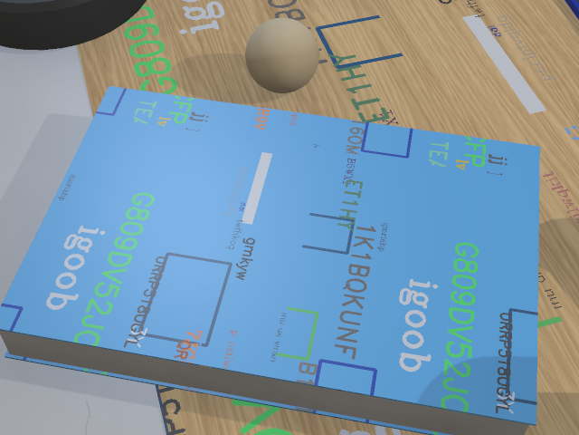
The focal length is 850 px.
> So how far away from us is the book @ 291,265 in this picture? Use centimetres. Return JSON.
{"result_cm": 39.3}
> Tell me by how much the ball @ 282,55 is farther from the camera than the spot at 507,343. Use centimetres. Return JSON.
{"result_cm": 10.6}
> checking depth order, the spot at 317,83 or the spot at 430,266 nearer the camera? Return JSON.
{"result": "spot at 430,266"}
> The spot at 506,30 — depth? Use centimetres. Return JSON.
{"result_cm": 54.4}
